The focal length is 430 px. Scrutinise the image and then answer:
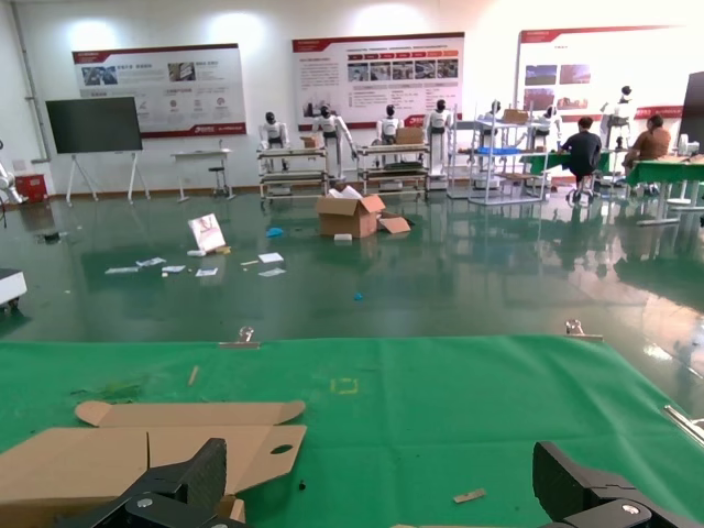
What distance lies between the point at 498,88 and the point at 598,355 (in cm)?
671.0

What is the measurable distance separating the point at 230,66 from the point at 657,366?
6.351 m

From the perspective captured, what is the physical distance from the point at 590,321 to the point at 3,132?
722.2cm

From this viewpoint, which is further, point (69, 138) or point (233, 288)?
point (69, 138)

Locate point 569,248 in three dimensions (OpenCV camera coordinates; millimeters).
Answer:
(2219, -192, 4432)

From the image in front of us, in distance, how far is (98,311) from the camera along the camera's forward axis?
3.066 m

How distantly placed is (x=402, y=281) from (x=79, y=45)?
19.156 ft

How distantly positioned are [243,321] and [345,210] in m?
1.752

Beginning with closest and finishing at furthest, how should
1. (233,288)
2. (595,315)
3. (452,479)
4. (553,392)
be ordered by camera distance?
(452,479) < (553,392) < (595,315) < (233,288)

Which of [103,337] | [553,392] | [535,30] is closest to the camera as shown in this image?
[553,392]

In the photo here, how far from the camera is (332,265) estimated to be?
395.9cm

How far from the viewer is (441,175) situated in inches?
273.81

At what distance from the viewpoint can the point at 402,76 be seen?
262.08 inches

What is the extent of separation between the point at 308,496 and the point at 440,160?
6.917 m

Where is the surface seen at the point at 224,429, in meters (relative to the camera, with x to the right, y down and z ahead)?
(-0.160, 0.202, 0.531)

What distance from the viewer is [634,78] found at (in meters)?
6.024

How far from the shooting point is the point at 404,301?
320.3 cm

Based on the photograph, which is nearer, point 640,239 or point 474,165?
point 640,239

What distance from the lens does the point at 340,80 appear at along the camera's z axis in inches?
260.62

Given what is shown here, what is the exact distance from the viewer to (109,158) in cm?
655.2

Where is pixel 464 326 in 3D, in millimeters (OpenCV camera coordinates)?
(722, 390, 2825)

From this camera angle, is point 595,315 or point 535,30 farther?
point 535,30

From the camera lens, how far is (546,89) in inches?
246.10
